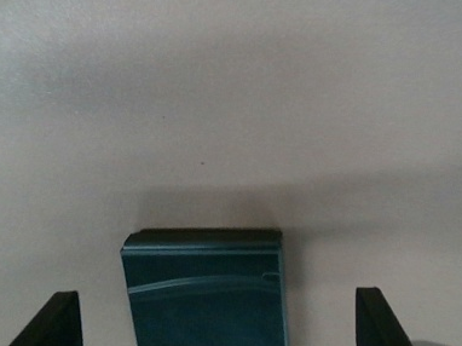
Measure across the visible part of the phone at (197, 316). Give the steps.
Real size ≈ 6.8 cm
Opposite edges: (132, 319), (285, 313)
Size in pixels = sqrt((285 - 132)^2 + (319 - 313)^2) = 153 px
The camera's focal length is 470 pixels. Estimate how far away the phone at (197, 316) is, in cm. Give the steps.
Distance = focal length * real size / size in pixels = 470 * 6.8 / 153 = 20.9 cm
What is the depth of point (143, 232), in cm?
21.5
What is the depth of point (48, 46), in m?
0.199
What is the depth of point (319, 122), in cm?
19.3
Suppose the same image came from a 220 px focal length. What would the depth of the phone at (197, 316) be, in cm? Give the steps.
Distance = focal length * real size / size in pixels = 220 * 6.8 / 153 = 9.8 cm
